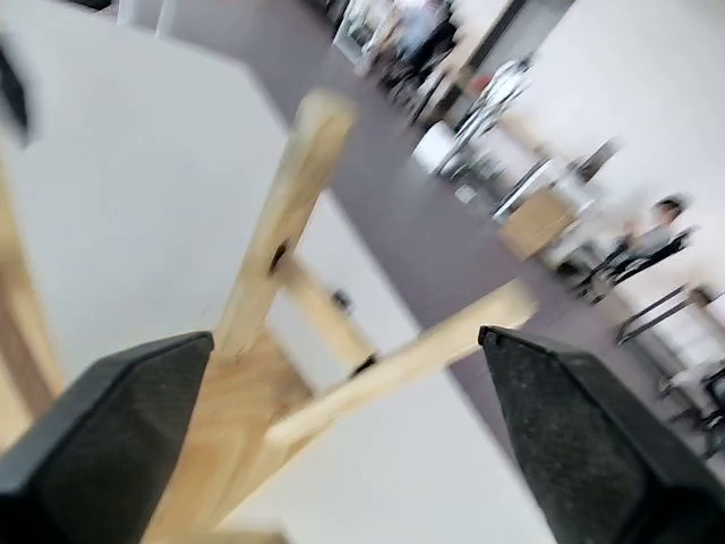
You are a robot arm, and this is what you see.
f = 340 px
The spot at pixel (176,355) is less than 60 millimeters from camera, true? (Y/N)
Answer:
N
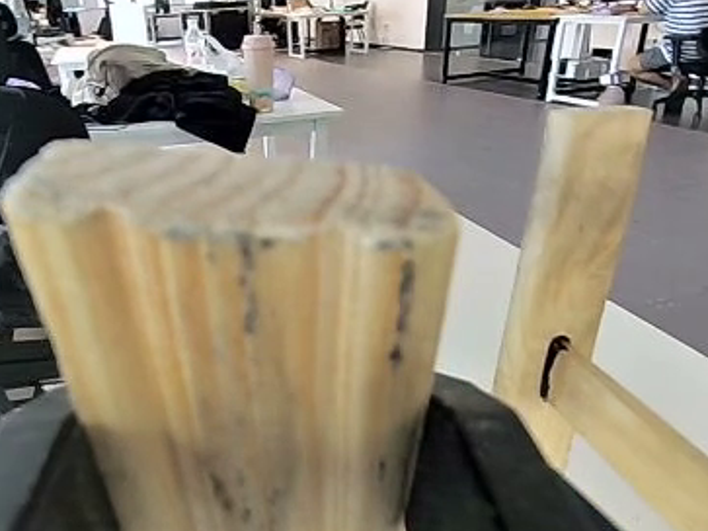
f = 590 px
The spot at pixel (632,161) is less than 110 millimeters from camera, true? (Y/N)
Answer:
N
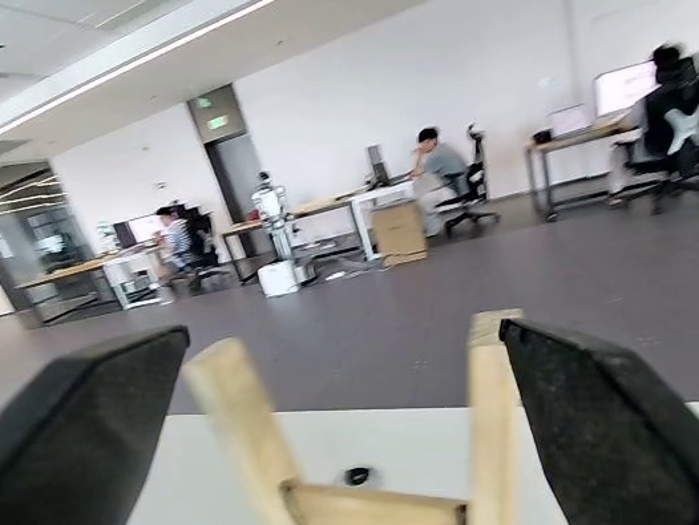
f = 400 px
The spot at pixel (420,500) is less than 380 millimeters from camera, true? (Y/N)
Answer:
Y
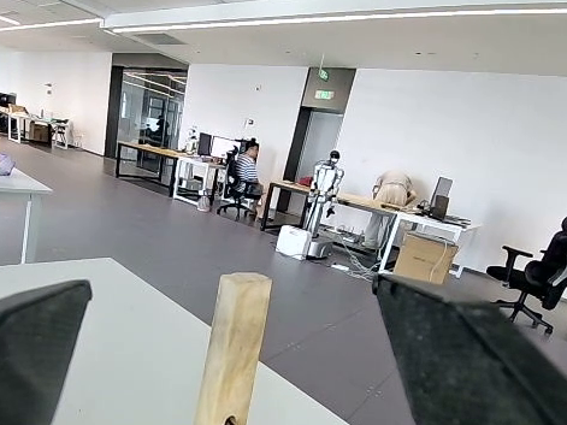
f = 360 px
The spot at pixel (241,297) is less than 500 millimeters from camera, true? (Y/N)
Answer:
Y
